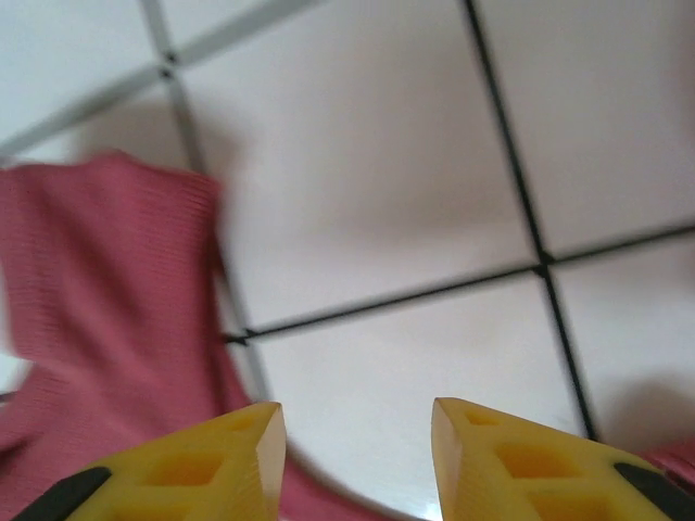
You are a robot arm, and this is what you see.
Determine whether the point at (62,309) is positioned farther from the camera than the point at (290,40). Yes
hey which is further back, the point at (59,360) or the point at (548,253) The point at (59,360)
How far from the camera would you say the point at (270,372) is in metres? Around 0.150 m
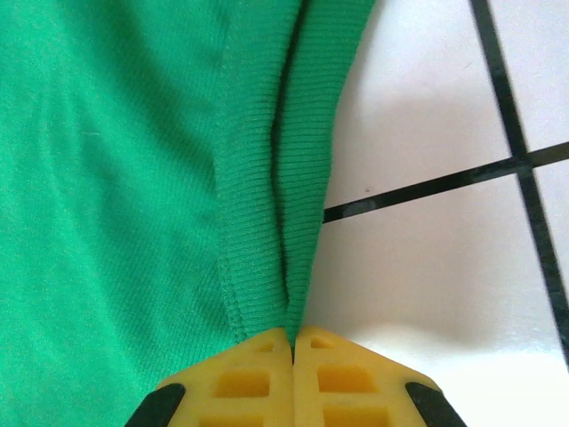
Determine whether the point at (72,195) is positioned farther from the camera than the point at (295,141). Yes
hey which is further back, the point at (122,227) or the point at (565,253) The point at (122,227)
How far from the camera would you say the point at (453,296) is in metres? Around 0.095 m
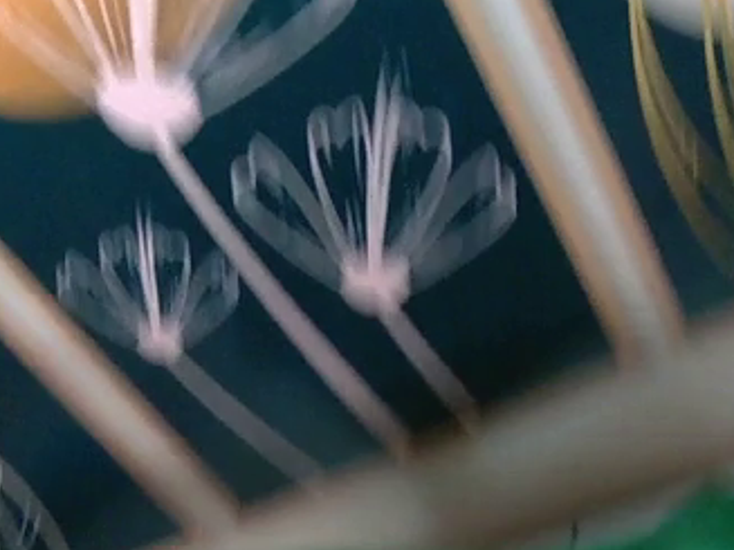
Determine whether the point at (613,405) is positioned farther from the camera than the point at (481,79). Yes
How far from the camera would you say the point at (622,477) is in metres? Around 0.641 m
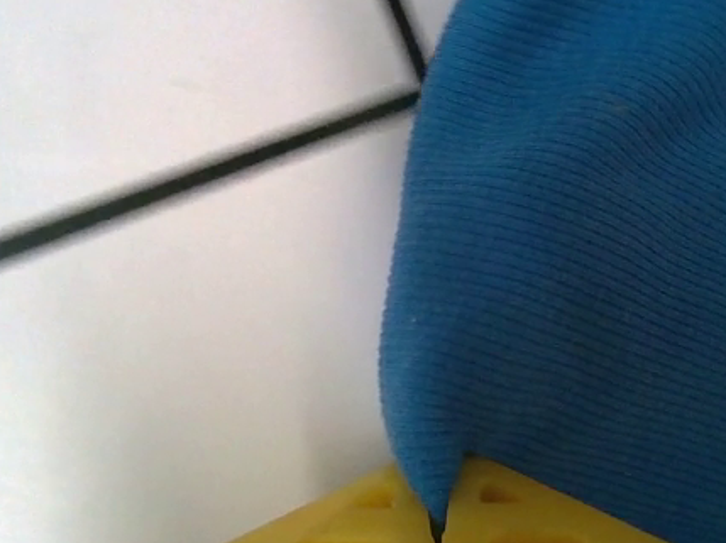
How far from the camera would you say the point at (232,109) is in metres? Around 0.100 m
